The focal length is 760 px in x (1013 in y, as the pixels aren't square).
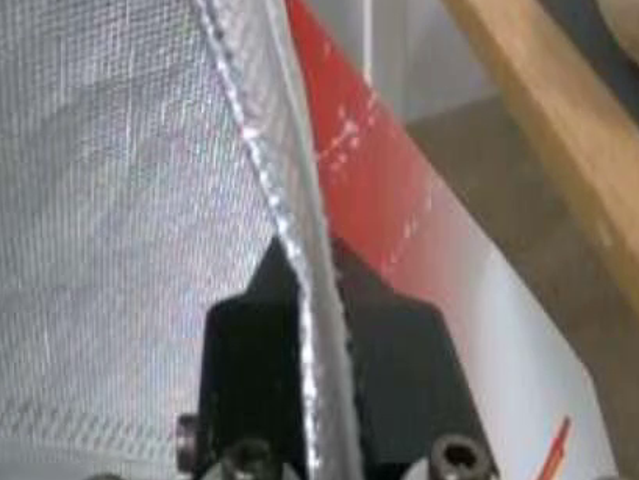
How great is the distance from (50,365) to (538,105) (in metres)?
0.29

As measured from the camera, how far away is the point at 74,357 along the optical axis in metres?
0.18

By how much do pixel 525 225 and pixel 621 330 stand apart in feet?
0.78

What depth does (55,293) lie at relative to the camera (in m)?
0.17

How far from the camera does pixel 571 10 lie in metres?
0.44

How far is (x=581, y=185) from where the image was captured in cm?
35.9

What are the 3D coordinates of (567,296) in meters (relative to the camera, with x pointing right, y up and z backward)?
(0.418, -0.072, -1.331)

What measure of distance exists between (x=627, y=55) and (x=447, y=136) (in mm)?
1224

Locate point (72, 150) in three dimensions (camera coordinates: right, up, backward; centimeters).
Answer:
(-5.3, 1.4, -16.1)

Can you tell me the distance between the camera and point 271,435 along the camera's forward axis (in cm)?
10.0

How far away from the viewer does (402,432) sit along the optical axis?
10.1cm

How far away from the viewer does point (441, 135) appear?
5.323ft

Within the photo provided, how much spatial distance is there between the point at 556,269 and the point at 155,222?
1283mm

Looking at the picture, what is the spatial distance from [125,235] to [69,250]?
0.044 ft

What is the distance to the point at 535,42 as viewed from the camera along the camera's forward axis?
1.404 feet

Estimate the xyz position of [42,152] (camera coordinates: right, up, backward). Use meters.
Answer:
(-0.060, 0.014, -0.160)

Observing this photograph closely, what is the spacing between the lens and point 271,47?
11.9cm
